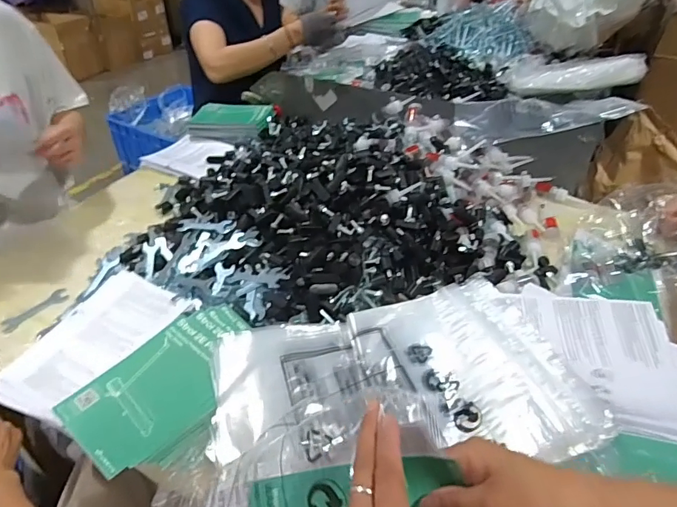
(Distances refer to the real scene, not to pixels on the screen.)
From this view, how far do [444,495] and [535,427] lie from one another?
0.558ft

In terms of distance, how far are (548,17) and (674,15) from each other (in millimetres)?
343

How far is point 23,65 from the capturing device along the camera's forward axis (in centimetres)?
92.7

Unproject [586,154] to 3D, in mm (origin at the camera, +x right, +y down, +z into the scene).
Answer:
(474, -189, 893)

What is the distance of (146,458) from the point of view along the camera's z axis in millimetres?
474

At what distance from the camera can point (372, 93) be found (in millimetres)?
1036

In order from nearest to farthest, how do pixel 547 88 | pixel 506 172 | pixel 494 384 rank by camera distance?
pixel 494 384
pixel 506 172
pixel 547 88

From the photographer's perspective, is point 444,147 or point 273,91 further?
point 273,91

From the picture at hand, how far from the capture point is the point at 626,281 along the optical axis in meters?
0.739

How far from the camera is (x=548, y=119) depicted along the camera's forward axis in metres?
0.878

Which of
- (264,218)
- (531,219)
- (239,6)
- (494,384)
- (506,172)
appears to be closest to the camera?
(494,384)

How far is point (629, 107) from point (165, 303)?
0.902 m

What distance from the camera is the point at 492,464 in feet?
1.059

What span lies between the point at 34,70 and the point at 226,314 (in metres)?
0.731

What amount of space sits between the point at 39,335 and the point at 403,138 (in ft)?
2.275

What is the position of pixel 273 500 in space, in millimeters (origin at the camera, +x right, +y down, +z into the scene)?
(-51, 193, 367)

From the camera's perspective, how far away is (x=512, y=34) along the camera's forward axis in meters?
1.347

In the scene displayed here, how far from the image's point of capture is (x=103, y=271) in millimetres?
747

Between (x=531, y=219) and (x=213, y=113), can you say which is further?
(x=213, y=113)

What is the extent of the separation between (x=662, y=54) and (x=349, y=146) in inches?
44.07

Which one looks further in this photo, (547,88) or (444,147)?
(547,88)

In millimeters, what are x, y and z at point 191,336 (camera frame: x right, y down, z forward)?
(-183, 104, 585)

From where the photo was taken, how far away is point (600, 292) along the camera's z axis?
2.353 feet
